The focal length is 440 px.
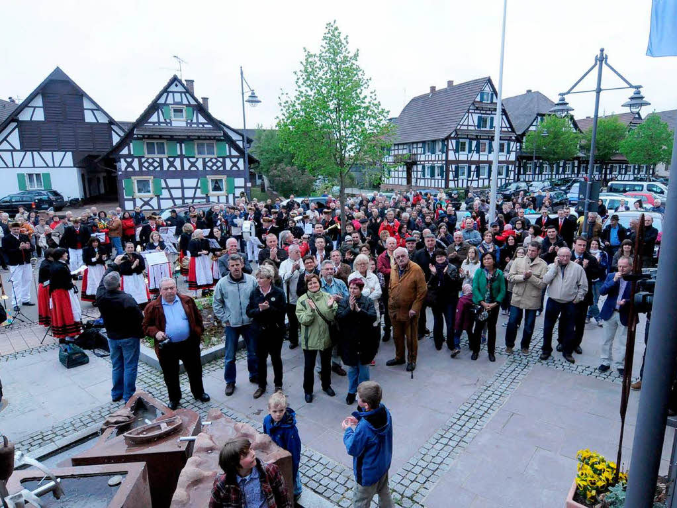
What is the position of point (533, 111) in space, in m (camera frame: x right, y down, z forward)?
(20.21, -14.78, 46.02)

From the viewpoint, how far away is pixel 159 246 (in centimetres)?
1211

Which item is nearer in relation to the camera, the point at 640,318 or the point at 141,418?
the point at 141,418

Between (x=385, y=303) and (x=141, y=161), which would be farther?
(x=141, y=161)

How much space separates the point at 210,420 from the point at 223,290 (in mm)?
2243

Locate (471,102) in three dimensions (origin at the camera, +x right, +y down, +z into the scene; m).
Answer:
(11.43, -12.97, 38.08)

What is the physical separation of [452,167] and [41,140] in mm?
32895

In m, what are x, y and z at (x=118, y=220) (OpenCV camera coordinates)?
(-7.36, -1.13, 14.86)

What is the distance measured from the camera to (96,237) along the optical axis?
34.8 feet

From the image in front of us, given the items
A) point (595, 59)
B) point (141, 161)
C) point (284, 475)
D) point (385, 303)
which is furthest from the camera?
point (141, 161)

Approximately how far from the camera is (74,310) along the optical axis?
8426 millimetres

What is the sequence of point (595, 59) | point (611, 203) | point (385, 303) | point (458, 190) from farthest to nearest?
point (458, 190) > point (611, 203) > point (595, 59) > point (385, 303)

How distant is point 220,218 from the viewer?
15925mm

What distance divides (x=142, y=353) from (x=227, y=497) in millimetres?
5578

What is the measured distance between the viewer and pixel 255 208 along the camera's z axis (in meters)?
17.7

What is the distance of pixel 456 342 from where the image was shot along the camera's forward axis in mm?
7725

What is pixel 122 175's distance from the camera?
29229 millimetres

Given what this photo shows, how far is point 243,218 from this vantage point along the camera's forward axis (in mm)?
17722

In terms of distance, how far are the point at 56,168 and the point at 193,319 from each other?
3464cm

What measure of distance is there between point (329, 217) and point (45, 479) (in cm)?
1041

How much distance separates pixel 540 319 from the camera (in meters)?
9.52

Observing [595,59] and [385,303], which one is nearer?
[385,303]

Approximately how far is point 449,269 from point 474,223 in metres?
3.51
